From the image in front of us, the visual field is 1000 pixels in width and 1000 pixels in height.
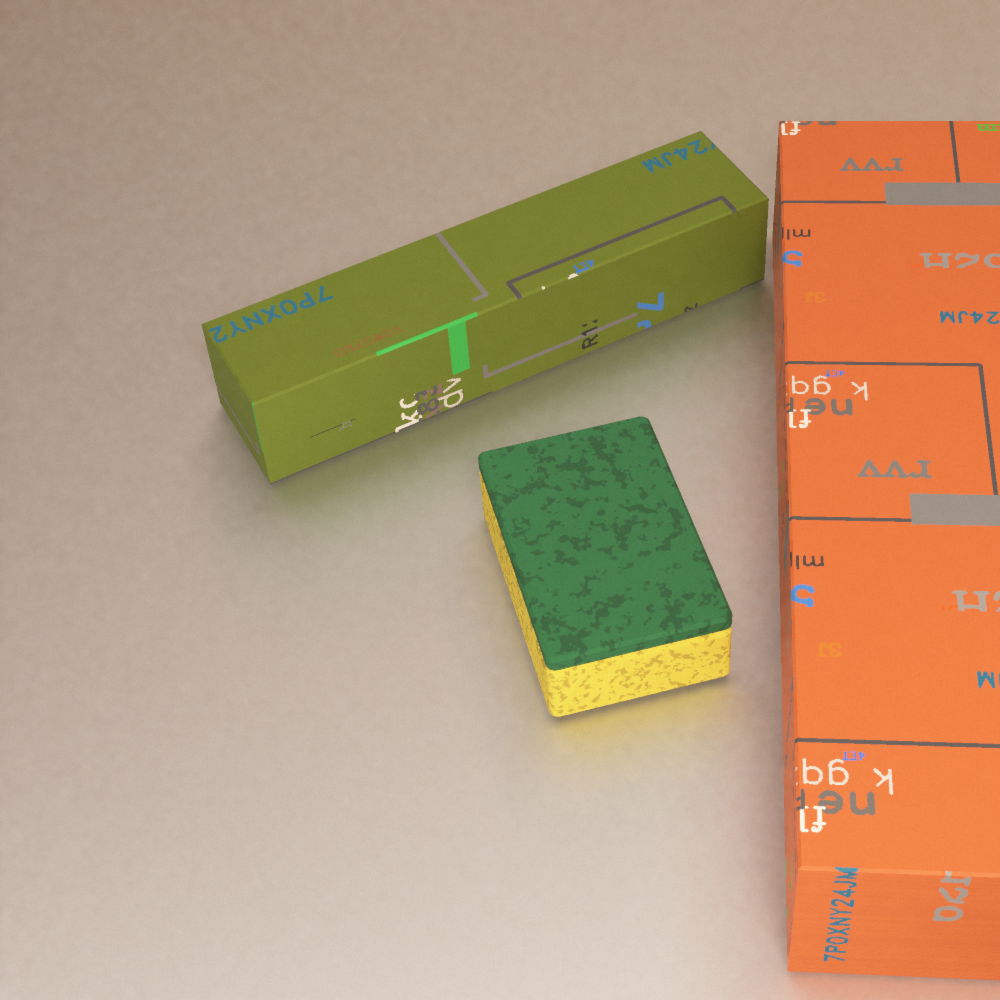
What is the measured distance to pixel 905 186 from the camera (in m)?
0.655

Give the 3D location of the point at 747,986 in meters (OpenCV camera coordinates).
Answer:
(0.067, 0.131, 0.522)

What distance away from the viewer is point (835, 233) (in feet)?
2.104

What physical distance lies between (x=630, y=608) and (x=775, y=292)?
167mm

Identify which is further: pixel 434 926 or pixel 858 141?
pixel 858 141

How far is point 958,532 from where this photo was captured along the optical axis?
1.813 ft

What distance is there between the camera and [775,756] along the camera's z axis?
0.570 meters

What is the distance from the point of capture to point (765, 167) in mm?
751

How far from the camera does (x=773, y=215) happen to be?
0.732m

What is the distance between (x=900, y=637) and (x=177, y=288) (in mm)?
324

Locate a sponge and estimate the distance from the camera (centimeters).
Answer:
[604,566], 58.4 centimeters

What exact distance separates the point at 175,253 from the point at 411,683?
0.228 metres

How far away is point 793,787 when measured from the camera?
51.2 centimetres

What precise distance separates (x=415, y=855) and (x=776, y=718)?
0.116 meters

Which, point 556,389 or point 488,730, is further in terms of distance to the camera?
point 556,389

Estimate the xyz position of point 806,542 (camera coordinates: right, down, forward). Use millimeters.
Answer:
(88, 12, 554)

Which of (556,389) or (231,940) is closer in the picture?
(231,940)

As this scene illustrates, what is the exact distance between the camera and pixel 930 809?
0.493 meters
